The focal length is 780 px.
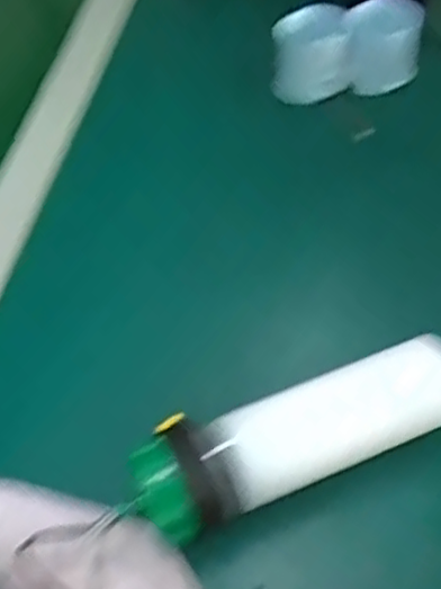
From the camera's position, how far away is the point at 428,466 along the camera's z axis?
0.458 meters

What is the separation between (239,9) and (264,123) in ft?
0.656

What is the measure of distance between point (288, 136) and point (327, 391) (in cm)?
28.1

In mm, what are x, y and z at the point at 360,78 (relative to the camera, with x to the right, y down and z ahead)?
(119, -181, 684)

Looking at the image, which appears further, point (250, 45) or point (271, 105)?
point (250, 45)

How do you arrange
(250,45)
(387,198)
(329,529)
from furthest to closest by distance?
(250,45), (387,198), (329,529)

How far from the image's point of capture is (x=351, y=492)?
1.445ft

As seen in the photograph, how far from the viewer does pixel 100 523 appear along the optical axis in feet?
1.379

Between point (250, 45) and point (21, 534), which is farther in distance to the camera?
point (250, 45)

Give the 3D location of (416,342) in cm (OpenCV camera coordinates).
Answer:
(11.0, 2.8, 43.8)

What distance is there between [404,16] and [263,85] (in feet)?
0.409

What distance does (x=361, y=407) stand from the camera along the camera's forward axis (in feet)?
1.426

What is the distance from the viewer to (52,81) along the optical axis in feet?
2.360

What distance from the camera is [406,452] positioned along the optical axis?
451mm

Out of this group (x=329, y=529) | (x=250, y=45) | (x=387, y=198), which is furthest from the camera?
(x=250, y=45)

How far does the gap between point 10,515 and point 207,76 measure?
1.363 ft

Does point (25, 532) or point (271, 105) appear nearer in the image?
point (25, 532)

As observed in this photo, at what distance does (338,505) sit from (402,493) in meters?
0.042

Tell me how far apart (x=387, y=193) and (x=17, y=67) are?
0.490 metres

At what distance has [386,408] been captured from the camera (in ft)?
1.430

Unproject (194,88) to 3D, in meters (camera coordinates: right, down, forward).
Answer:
(-0.022, -0.171, 0.676)

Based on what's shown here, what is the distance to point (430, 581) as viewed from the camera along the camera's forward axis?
442 millimetres

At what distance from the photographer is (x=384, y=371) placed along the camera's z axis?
43.4cm
